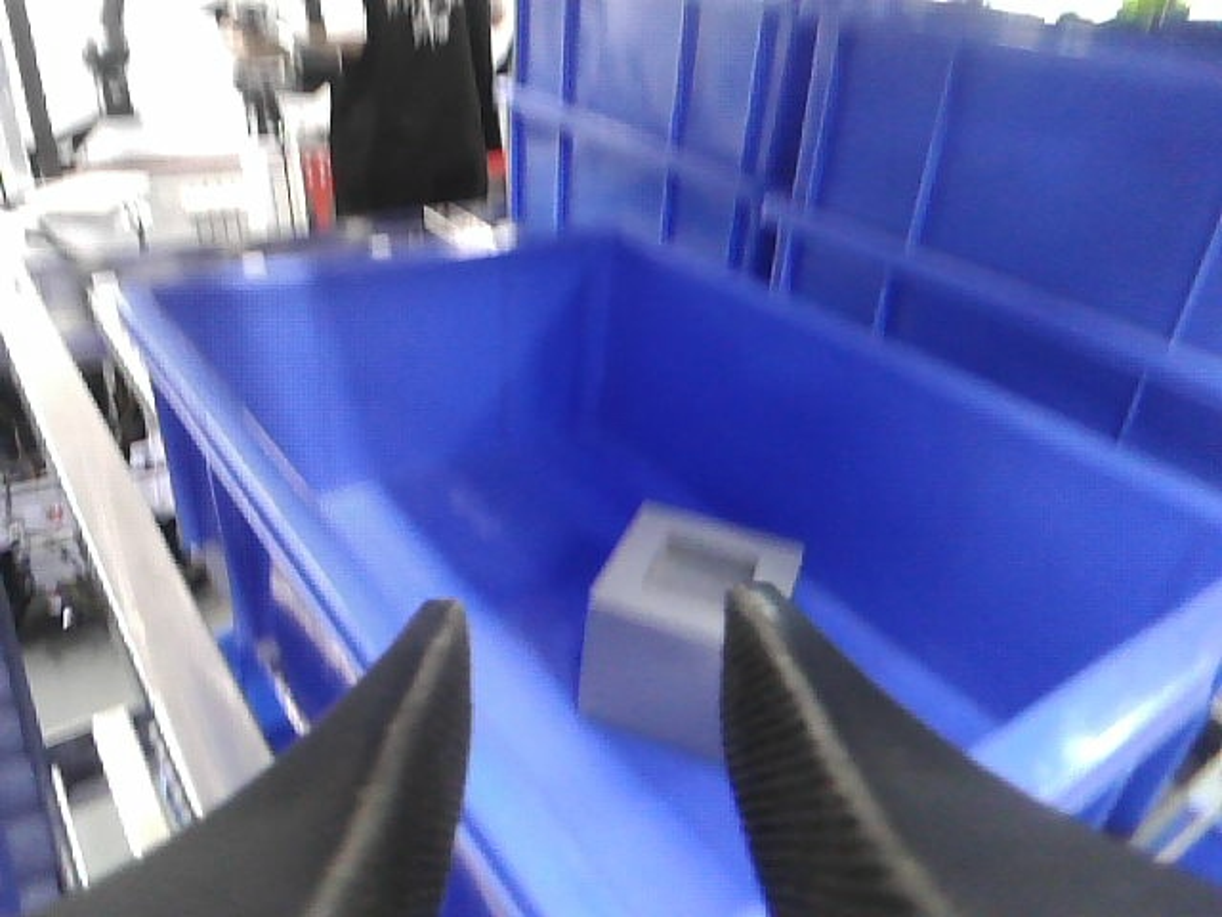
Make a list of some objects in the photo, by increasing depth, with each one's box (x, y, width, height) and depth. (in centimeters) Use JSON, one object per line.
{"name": "gray box", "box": [579, 502, 223, 255], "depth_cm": 44.6}
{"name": "blue plastic bin", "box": [768, 8, 454, 479], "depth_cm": 60.3}
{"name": "blue plastic bin", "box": [126, 235, 1096, 682], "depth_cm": 63.4}
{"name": "blue plastic bin", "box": [510, 0, 303, 267], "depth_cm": 87.5}

